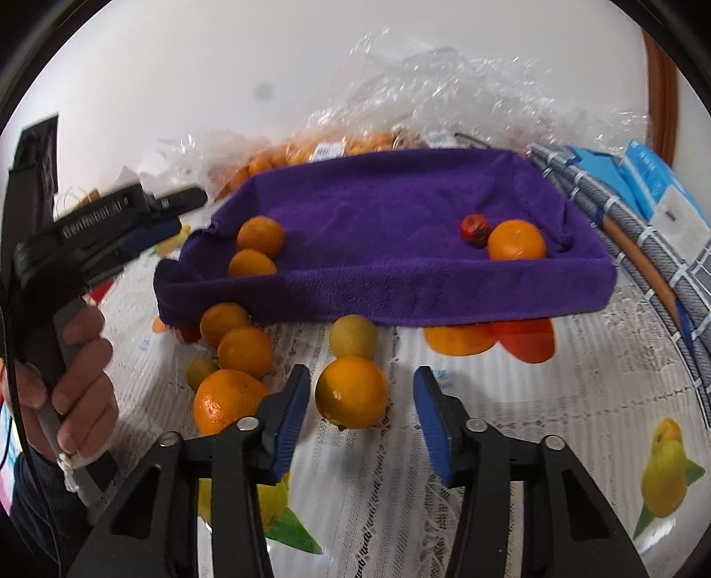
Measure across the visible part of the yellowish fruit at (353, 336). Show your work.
Physical span ≈ 2.5 cm
Endpoints: (329, 335), (377, 337)
Span in the image = √((377 - 329)² + (337 - 335)²) = 48 px
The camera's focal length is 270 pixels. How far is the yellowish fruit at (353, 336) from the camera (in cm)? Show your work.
Distance = focal length × physical span / span in the image = 270 × 2.5 / 48 = 14.1 cm
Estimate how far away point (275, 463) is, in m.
0.065
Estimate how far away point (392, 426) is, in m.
0.124
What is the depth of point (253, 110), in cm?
39.0
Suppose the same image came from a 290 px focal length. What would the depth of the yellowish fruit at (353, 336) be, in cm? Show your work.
Distance = focal length × physical span / span in the image = 290 × 2.5 / 48 = 15.1 cm
